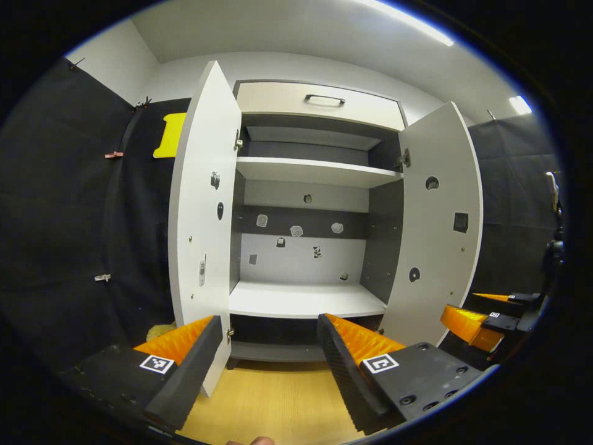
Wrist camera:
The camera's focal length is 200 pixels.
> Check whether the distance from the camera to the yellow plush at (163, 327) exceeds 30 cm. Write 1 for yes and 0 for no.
1
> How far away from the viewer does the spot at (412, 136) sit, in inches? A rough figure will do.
It's about 17 in away.
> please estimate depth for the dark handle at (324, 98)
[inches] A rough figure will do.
Estimated at 17 in.
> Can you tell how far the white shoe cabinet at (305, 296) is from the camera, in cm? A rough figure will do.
The depth is 63 cm.
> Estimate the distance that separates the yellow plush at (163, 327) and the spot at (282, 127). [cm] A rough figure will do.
Straight line: 98 cm.
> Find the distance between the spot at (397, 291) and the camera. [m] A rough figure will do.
0.48 m.
